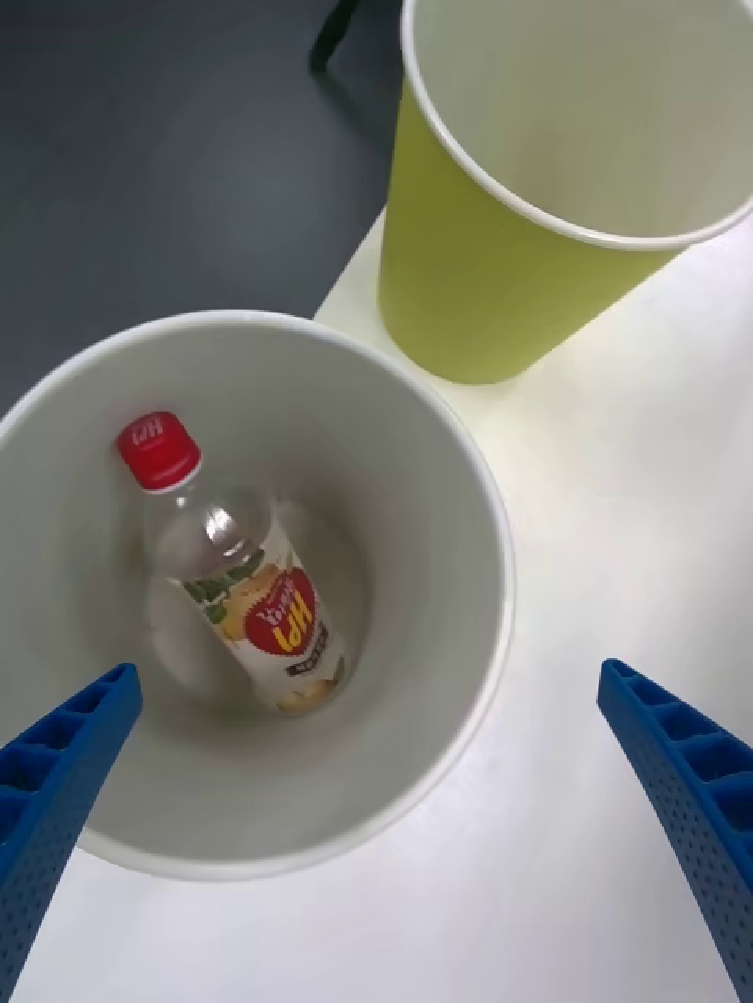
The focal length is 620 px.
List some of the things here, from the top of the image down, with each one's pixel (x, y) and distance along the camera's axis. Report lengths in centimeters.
green bucket: [551, 157]; 44.7 cm
plastic bottle: [229, 552]; 29.2 cm
white bucket: [204, 785]; 27.7 cm

